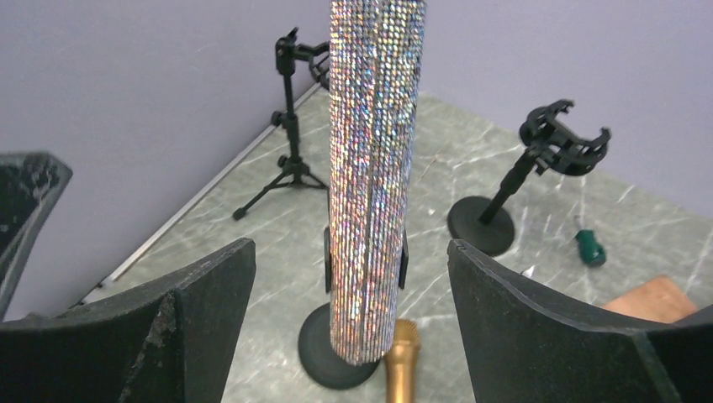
Q1. Hand placement for shoving the gold microphone at (402,356) toward the gripper: right or left side of it, from the camera's view?
A1. right

Q2. If the true camera distance of the glitter microphone at (377,27) were mistakenly recorded as the distance of the gold microphone at (402,356), would the recorded value for the gold microphone at (402,356) be too low or too high?
A2. too low

Q3. After mirroring the image left-to-right, on which side of the gripper, right or left, would the gold microphone at (402,356) sit?
A3. left

Q4. If the gold microphone at (402,356) gets picked up only if it is not closer to the camera than the glitter microphone at (377,27), does the gold microphone at (402,356) get picked up?
A4. yes

